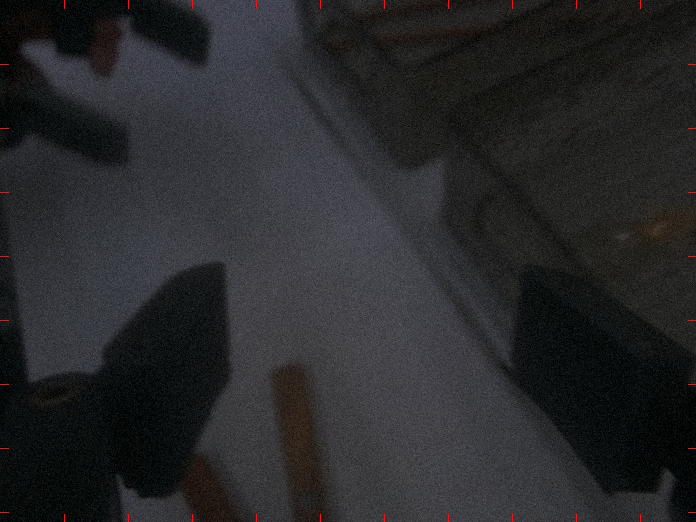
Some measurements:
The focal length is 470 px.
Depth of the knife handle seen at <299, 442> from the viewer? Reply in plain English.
About 21.1 cm.
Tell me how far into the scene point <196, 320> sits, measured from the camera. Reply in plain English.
Roughly 7.9 cm from the viewpoint.
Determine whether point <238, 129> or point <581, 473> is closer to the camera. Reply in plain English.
Point <581, 473>, by the look of it.
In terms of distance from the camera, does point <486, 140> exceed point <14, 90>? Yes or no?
yes
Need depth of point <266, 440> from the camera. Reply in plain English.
It's roughly 22.2 cm from the lens.
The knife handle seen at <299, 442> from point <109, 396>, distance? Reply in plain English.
Approximately 15.8 cm.
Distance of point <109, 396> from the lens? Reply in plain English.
Somewhere near 6.6 cm.
